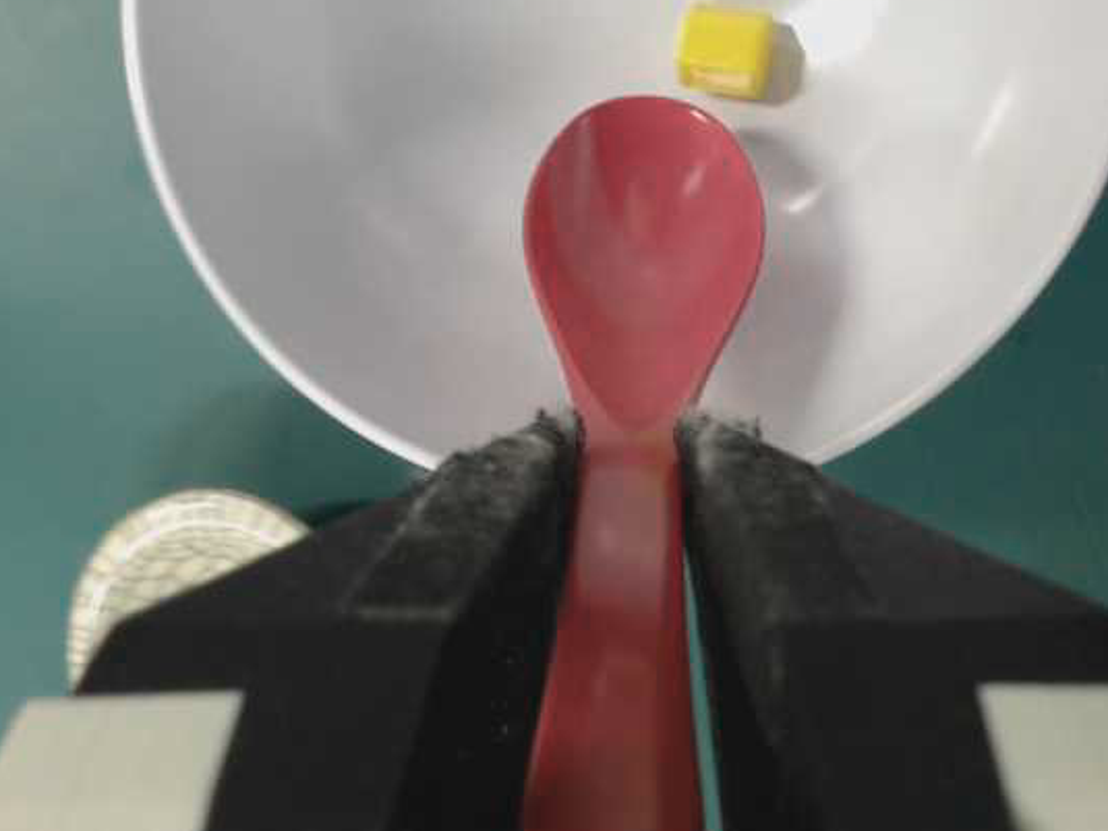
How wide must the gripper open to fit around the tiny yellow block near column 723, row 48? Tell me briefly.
Maybe 1.6 cm.

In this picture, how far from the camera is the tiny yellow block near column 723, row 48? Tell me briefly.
23.0 cm from the camera.

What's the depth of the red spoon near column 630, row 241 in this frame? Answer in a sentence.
The depth is 18.3 cm.

